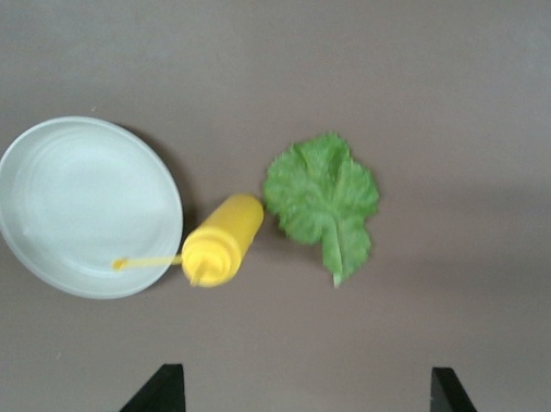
Which lateral direction should the end effector move to line up with the yellow squeeze bottle?
left

If the robot picked up the yellow squeeze bottle, would it need to carry it left or right to reach the green lettuce leaf?
right

If the goal is to move the gripper away from the plate at (86, 197), is the correct sideways direction left or right?
right

In the direction the gripper is pointing, would moving 23 cm take the fingertips beyond the green lettuce leaf? Return a boolean.
false

